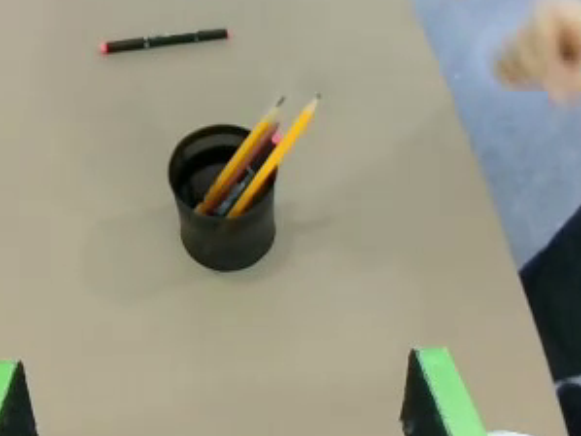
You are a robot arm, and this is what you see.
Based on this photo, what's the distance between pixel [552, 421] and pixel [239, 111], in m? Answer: 0.400 meters
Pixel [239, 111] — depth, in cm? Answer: 67.0 centimeters
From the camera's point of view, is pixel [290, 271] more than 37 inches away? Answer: no
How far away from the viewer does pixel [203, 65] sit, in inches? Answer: 27.4 inches
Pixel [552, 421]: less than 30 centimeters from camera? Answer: no
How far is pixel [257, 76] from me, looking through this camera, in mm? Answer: 690 millimeters
